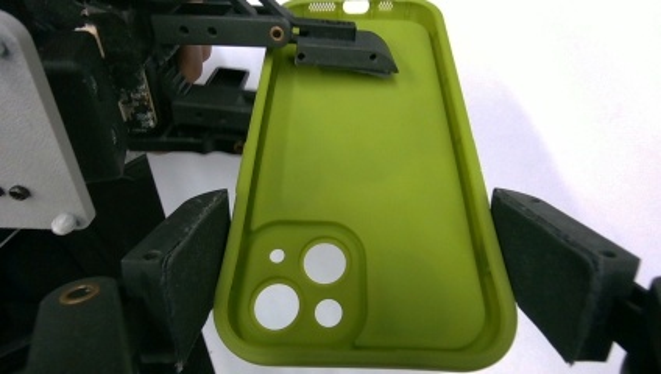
Which is more close to camera, the spot at pixel <178, 108> or the spot at pixel <222, 21>? Answer in a sentence.
Weighing the spot at pixel <178, 108> against the spot at pixel <222, 21> for camera distance, the nearer is the spot at pixel <222, 21>.
closer one? the spot at pixel <175, 21> / the spot at pixel <611, 253>
Answer in a sentence.
Checking the spot at pixel <175, 21> against the spot at pixel <611, 253>, the one with less depth is the spot at pixel <611, 253>.
How much more remote from the camera is the spot at pixel <597, 148> than the spot at pixel <546, 225>? Answer in a sentence.
The distance from the camera to the spot at pixel <597, 148> minus the distance to the spot at pixel <546, 225> comes out to 0.161 m.
Along the viewing direction, how far away is the spot at pixel <588, 264>? Answer in a sentence.
The spot at pixel <588, 264> appears at a camera distance of 0.062 m.
Let me check the distance from the spot at pixel <178, 108> to the spot at pixel <546, 225>. Answer in a sentence.
The spot at pixel <546, 225> lies at a distance from the spot at pixel <178, 108> of about 0.143 m.
Quick check: how far is the spot at pixel <588, 264> from the spot at pixel <222, 21>? Answer in a sentence.
The Euclidean distance from the spot at pixel <588, 264> to the spot at pixel <222, 21> measures 0.133 m.
